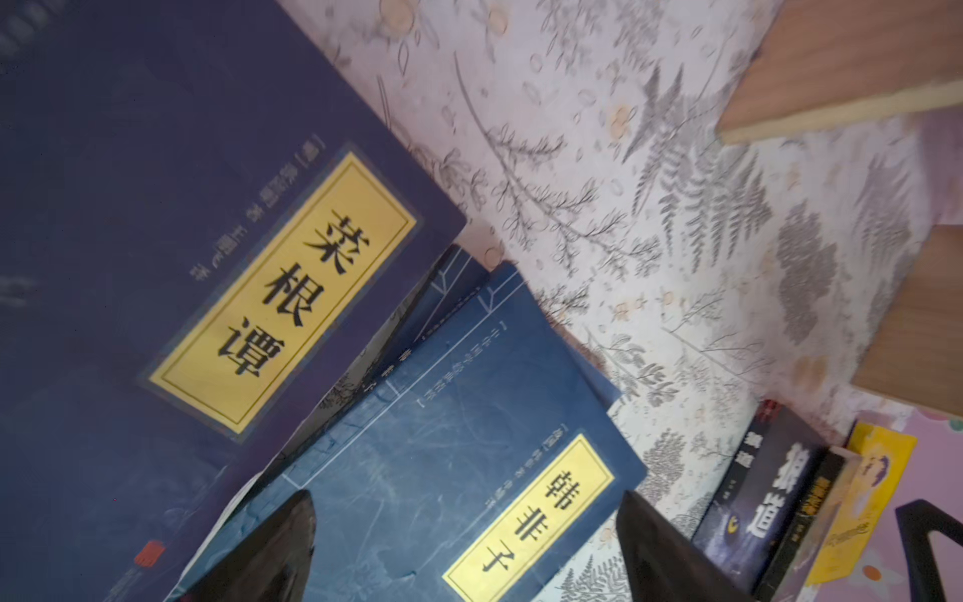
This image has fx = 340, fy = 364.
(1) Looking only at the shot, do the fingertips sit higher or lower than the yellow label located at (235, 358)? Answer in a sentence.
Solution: The fingertips are lower in the shot.
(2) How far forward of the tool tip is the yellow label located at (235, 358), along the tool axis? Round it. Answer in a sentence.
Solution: The forward distance from the fingertips along the tool axis to the yellow label located at (235, 358) is 3 cm.
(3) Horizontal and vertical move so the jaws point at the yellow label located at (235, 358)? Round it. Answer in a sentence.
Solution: To line the gripper up with the yellow label located at (235, 358), it should move 8 cm to the left and 3 cm up.
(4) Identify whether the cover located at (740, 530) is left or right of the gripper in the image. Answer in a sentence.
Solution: The side of the gripper that the cover located at (740, 530) is on is the right.
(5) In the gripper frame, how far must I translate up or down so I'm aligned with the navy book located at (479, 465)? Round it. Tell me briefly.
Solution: You'd move 4 cm down.
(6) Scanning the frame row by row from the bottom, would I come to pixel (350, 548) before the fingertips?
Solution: Yes.
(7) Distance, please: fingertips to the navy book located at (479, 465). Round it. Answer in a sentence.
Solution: The navy book located at (479, 465) is located 6 cm from the end effector's fingertips.
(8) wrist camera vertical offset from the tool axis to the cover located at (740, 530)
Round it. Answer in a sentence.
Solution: Measured in the wrist cam image, the cover located at (740, 530)'s vertical distance from the end effector's aim line is 21 cm down.
